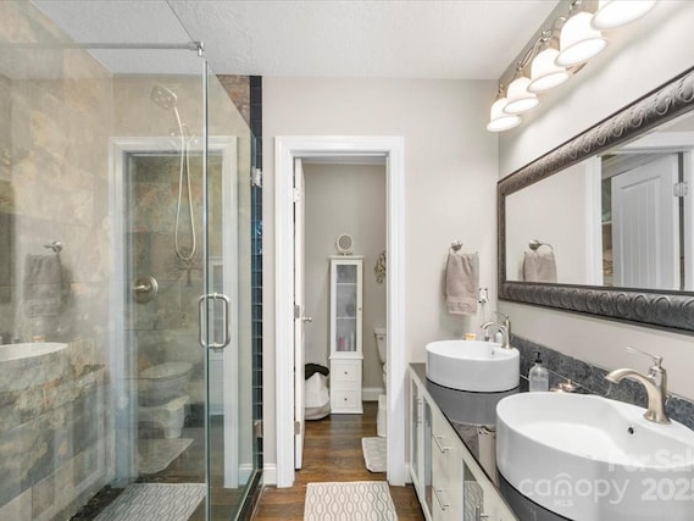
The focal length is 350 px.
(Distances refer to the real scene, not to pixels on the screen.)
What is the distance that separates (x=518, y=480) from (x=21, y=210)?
1.70 metres

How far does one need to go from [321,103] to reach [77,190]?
4.44ft

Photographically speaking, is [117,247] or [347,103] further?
[347,103]

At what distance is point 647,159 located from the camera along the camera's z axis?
3.63ft

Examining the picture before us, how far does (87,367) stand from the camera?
4.87ft

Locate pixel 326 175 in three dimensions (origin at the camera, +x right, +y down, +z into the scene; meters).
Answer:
(-0.20, -0.83, 3.39)

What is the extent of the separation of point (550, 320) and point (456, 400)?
0.59 meters

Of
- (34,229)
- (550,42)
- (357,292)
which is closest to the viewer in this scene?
(34,229)

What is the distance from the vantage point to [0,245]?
1067 mm

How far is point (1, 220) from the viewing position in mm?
1082

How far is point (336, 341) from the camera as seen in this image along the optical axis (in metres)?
3.15

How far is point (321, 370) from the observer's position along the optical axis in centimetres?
305

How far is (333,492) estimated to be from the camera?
2.01 metres

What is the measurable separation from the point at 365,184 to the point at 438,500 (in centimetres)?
261

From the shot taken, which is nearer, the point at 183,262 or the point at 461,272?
the point at 183,262

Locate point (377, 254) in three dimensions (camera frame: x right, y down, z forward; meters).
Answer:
(0.30, -0.06, 3.39)

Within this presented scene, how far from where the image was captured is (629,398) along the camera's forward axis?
45.3 inches

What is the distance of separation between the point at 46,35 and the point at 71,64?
0.42 ft

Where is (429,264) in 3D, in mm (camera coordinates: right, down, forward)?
(507, 21, 2135)

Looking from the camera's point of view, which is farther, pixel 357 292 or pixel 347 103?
pixel 357 292

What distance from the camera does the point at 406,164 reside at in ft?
6.99

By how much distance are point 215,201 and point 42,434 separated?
114cm

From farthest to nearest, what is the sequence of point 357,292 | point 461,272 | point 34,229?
point 357,292
point 461,272
point 34,229
